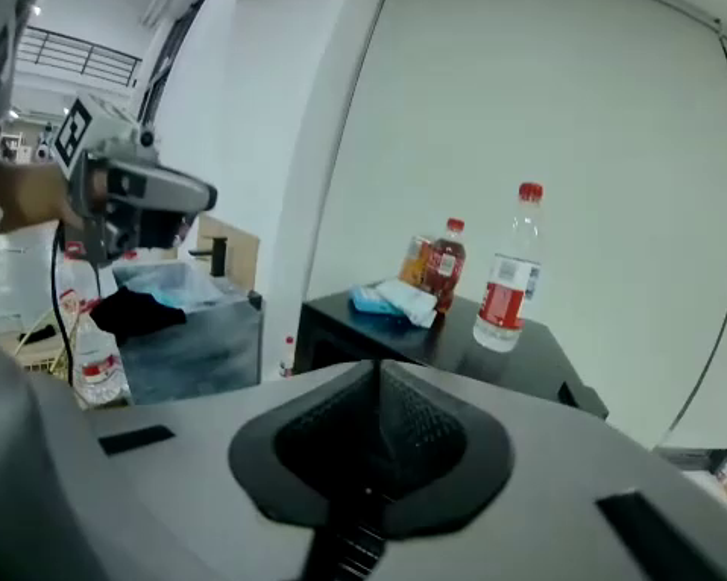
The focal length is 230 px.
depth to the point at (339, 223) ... 0.930 m
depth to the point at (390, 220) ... 0.825 m
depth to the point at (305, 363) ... 0.317 m
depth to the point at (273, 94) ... 0.721 m
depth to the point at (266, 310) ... 0.898 m
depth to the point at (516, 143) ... 0.565 m
